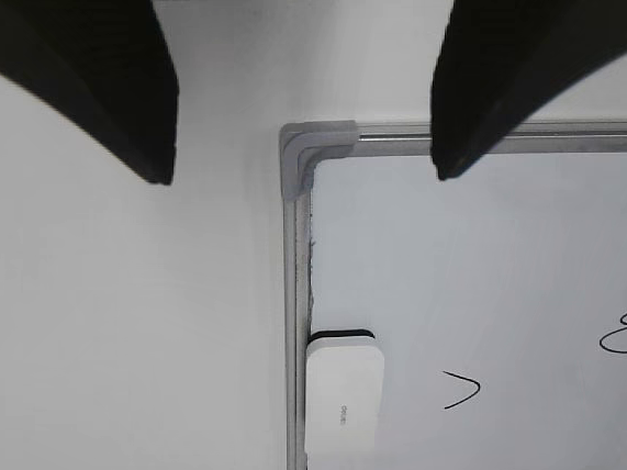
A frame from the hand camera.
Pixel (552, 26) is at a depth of 68 millimetres.
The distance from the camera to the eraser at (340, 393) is 417 millimetres.
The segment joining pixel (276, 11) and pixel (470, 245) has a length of 193 millimetres.
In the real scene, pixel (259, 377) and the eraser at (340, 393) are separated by 65 millimetres, point to point.
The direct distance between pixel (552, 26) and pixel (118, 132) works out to 70 millimetres.
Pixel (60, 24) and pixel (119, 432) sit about 439 millimetres from each other.
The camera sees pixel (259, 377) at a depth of 421 millimetres.
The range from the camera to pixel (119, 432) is 444 millimetres.
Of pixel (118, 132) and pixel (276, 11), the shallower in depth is pixel (118, 132).
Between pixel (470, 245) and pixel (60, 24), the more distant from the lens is pixel (470, 245).
